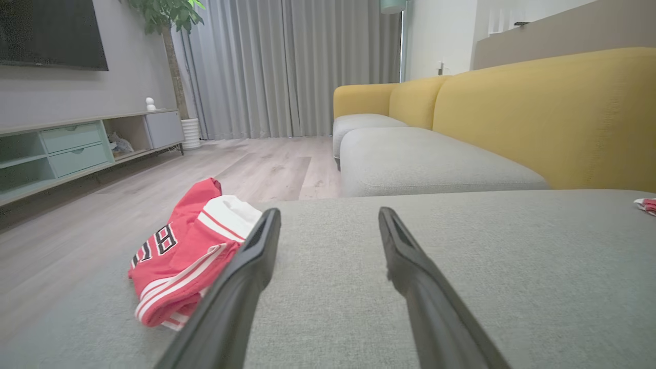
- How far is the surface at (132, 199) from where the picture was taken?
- 1.57 m
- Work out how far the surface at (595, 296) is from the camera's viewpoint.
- 0.23 m
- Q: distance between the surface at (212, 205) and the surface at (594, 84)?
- 0.93 m
